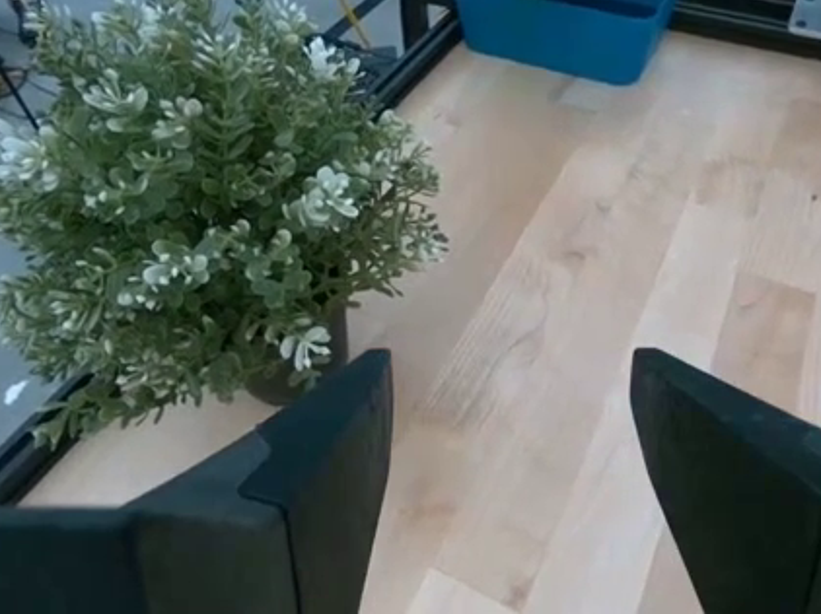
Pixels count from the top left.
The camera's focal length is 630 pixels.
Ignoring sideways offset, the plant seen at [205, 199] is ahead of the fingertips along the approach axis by 127 mm.
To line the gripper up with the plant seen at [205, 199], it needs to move 103 mm to the left.
